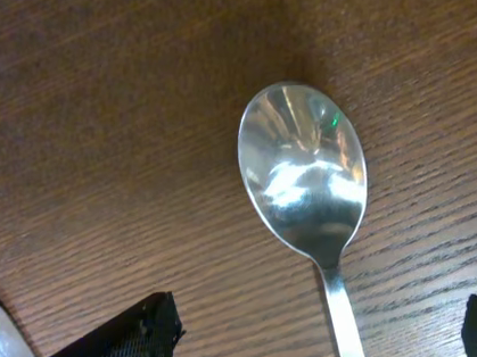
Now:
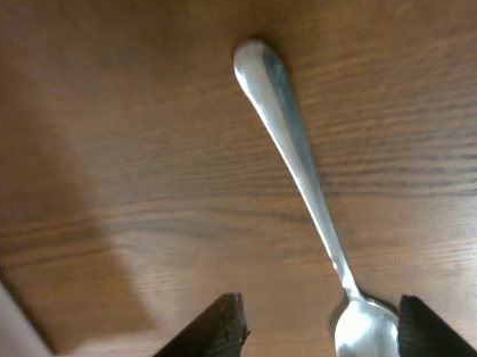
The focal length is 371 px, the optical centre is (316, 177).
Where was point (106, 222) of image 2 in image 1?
out of view
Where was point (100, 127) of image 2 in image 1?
out of view
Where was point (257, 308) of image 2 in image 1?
out of view
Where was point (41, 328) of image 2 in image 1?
out of view
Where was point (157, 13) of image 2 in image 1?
out of view
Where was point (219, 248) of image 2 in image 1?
out of view
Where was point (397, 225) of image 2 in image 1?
out of view
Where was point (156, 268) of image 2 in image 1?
out of view
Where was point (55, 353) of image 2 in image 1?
out of view
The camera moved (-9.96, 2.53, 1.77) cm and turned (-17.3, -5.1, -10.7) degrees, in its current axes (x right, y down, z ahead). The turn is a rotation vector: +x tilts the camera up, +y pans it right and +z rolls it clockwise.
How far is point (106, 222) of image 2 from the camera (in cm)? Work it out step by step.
Same point in image 1: out of view, so can't triangulate
Depth ~ 18.7 cm
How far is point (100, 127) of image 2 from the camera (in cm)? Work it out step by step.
Same point in image 1: out of view, so can't triangulate
Depth ~ 16.4 cm
